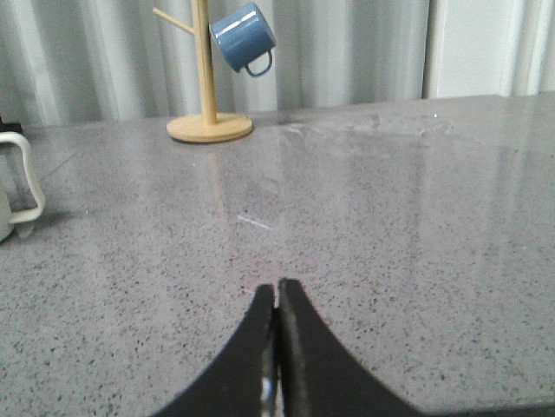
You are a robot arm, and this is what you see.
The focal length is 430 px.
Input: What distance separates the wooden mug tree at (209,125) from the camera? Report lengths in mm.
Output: It's about 633mm away.
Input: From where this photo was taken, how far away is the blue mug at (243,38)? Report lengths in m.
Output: Its depth is about 0.571m.
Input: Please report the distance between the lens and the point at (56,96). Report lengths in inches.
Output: It's roughly 29.1in from the lens.
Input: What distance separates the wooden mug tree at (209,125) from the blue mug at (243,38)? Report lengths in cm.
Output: Roughly 13.3cm.
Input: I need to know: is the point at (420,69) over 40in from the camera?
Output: No.
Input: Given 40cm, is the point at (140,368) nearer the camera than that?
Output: Yes.
